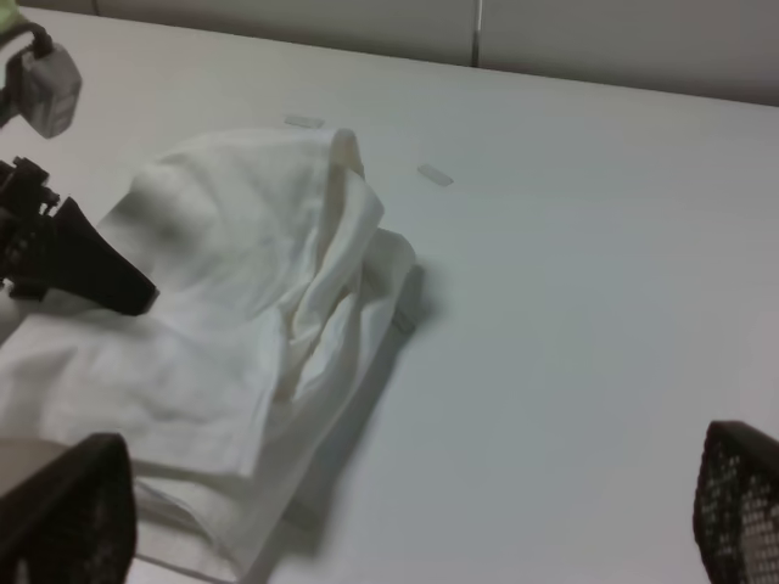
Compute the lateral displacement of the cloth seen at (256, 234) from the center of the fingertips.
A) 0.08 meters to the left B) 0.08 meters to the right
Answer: A
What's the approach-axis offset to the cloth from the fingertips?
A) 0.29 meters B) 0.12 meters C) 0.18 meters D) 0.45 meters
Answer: A
